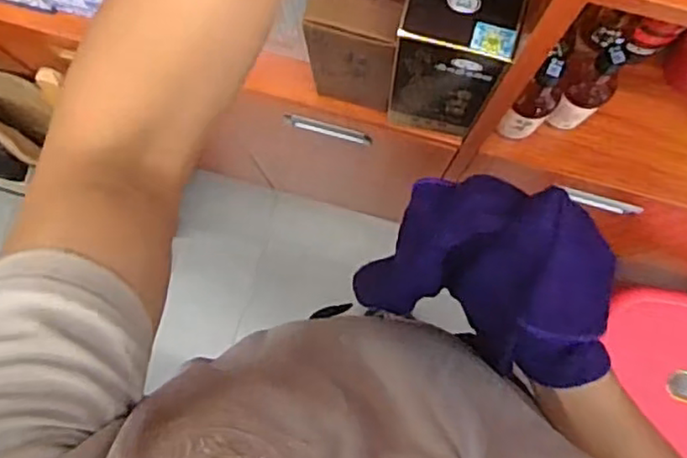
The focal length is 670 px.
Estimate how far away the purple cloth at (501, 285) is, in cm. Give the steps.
Endpoints: (353, 281), (613, 281)
Physical span: about 17.2 cm
Apparent span = 613 - 353 = 260 px
Depth = focal length * physical span / apparent span = 670 * 17.2 / 260 = 44.3 cm
